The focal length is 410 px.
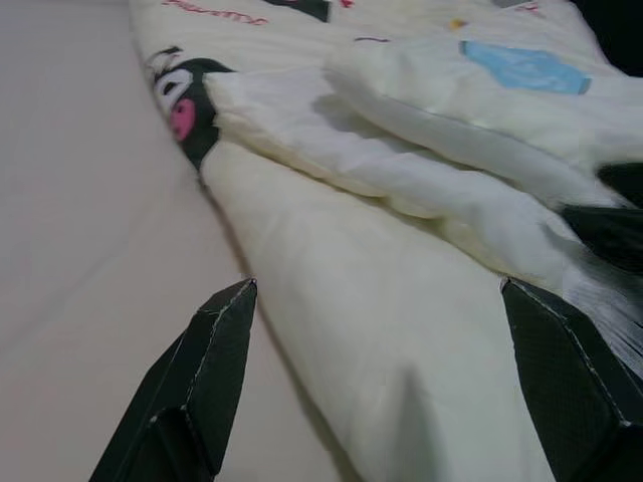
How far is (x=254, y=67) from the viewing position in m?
0.421

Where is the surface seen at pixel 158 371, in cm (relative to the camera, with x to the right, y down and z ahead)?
(-3.0, 2.4, 7.3)

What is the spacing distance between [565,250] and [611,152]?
0.055 metres

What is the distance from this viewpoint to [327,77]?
267 mm

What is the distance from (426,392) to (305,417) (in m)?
0.060

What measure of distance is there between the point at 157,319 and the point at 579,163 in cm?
23.3

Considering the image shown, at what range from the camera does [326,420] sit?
0.187m

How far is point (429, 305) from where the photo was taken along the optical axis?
189 mm

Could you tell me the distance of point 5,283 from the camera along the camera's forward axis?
22.5 cm

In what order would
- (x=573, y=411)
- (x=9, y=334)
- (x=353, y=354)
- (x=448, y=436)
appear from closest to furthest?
1. (x=573, y=411)
2. (x=448, y=436)
3. (x=353, y=354)
4. (x=9, y=334)

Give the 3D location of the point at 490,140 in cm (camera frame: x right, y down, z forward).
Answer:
(9.0, -5.4, 22.4)

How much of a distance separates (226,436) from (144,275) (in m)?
0.184

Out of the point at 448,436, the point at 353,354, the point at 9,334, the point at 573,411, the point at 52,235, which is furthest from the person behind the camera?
the point at 52,235

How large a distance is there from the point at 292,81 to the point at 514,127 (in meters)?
0.168

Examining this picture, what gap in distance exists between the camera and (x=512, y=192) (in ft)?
0.712

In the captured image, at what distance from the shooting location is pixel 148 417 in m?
0.064

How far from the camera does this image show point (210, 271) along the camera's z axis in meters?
0.252

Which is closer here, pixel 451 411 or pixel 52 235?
pixel 451 411

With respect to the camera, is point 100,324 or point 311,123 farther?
point 311,123

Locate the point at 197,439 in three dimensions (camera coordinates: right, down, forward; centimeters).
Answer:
(-2.2, 3.5, 7.0)

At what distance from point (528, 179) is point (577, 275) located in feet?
0.184

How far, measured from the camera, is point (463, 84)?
234mm

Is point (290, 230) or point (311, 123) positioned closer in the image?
point (290, 230)
